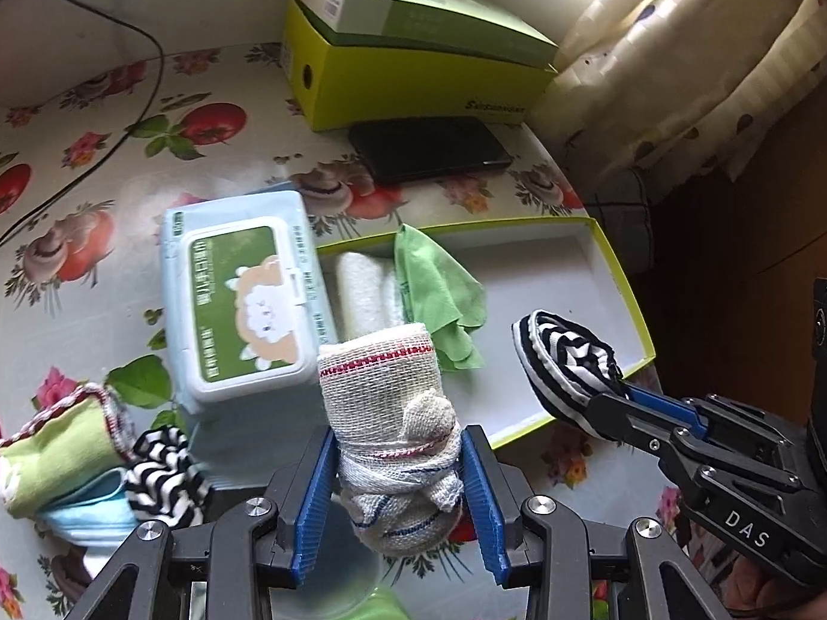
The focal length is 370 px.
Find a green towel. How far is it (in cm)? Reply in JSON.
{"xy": [442, 295], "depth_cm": 22.8}
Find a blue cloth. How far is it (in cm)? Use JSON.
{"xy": [102, 522], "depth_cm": 13.6}
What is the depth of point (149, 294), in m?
0.217
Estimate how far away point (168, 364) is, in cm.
20.9
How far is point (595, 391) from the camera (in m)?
0.156
